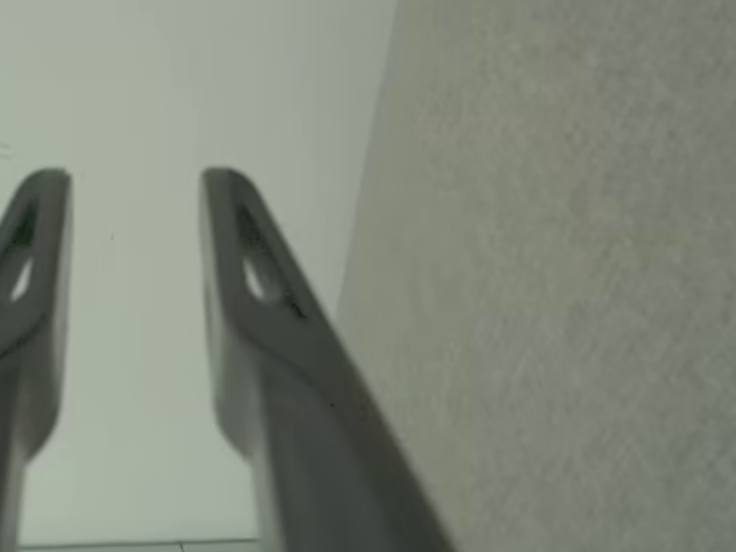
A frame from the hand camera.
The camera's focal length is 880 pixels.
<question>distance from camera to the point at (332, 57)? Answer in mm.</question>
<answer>675</answer>
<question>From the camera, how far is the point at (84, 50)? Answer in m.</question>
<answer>0.614</answer>
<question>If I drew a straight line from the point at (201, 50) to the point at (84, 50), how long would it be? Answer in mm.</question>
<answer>90</answer>
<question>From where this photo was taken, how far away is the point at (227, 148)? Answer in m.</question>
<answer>0.704</answer>
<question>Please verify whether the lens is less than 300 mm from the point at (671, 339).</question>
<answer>yes</answer>
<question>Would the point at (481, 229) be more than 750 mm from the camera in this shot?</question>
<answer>no</answer>
